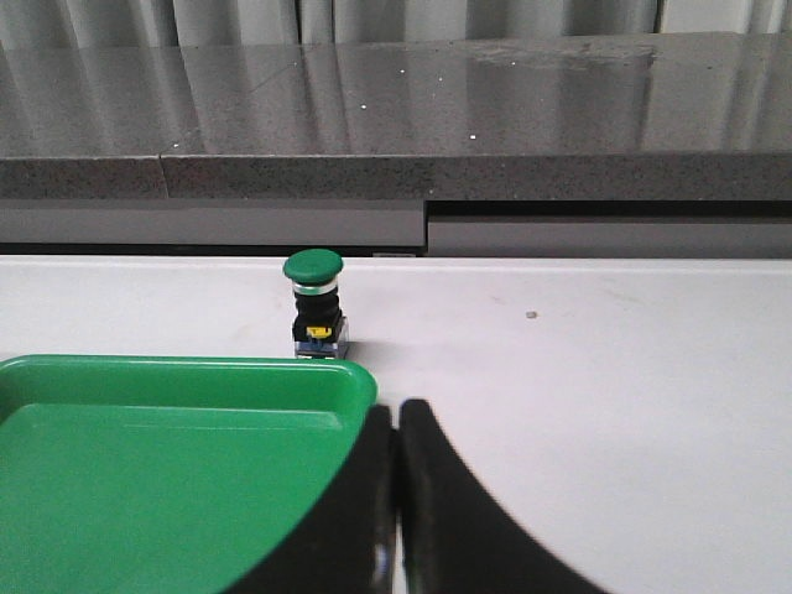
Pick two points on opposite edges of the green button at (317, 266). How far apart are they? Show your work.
Physical size: about 3.6 cm
Edges: (284, 266), (342, 266)
Size in pixels = 342 - 284 = 58 px
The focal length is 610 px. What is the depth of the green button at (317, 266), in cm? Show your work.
Depth = focal length * physical size / size in pixels = 610 * 3.6 / 58 = 37.9 cm
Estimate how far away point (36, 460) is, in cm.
34.9
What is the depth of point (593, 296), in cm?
48.4
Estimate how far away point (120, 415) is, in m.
0.382
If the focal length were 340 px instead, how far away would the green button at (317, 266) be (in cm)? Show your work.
Depth = focal length * physical size / size in pixels = 340 * 3.6 / 58 = 21.1 cm
